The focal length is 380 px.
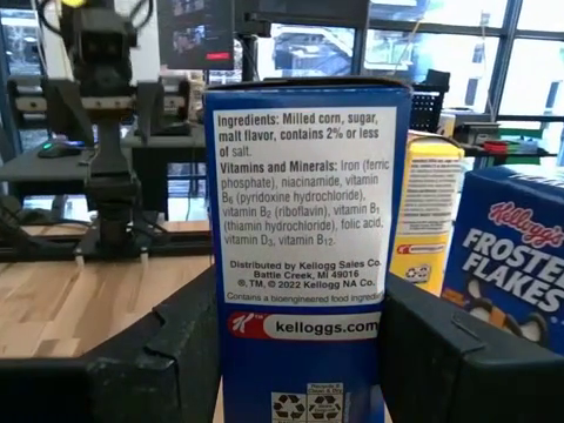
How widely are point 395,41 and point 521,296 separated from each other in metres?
3.919

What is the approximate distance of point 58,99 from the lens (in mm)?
364

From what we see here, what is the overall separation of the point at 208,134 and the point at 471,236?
0.442ft

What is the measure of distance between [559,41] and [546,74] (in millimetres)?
317

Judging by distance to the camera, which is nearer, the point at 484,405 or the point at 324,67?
the point at 484,405

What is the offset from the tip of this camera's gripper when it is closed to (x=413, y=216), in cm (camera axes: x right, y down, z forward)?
(7.6, -1.5, 13.2)

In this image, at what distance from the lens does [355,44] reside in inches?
139.58

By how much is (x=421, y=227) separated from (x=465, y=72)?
13.604 ft

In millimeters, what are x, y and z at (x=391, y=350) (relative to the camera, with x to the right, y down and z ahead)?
(23, 30, 83)

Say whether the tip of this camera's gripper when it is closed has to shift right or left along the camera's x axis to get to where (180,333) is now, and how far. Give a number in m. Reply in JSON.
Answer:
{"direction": "left", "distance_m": 0.023}

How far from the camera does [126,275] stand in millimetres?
607

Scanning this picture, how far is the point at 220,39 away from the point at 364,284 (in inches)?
42.40

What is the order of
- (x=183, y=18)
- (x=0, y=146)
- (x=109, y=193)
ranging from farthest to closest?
(x=0, y=146), (x=183, y=18), (x=109, y=193)

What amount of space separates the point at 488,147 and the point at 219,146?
2.921 meters

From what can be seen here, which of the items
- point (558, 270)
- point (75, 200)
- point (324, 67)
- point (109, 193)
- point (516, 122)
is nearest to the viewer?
point (558, 270)

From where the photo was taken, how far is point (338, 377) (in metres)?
0.087

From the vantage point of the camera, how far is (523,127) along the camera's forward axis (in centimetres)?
399.5

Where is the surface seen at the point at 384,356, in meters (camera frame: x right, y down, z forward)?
(0.023, 0.033, 0.087)

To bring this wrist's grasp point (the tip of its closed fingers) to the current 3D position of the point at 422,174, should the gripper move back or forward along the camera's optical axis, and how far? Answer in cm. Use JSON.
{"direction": "forward", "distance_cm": 12.4}

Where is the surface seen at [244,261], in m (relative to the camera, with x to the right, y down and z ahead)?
(-0.008, 0.010, 0.080)

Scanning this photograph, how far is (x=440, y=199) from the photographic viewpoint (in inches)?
9.49

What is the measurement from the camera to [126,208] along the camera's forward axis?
2.118 ft

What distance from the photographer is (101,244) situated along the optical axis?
2.140 ft

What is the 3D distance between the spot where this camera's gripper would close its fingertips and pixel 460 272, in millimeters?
97

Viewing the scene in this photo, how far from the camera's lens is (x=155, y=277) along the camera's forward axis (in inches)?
23.82

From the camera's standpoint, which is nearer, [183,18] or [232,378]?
[232,378]

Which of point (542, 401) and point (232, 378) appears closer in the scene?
point (542, 401)
